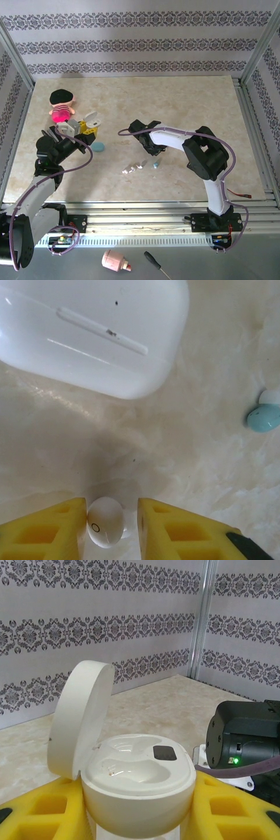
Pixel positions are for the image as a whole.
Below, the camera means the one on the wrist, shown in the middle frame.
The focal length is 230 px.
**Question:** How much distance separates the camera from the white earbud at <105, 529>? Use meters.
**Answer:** approx. 0.091 m

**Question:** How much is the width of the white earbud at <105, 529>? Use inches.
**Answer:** approx. 0.7 in

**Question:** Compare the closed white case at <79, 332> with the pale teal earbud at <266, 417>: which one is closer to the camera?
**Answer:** the closed white case

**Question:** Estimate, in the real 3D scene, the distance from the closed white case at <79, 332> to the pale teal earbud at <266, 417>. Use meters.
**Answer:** approx. 0.125 m

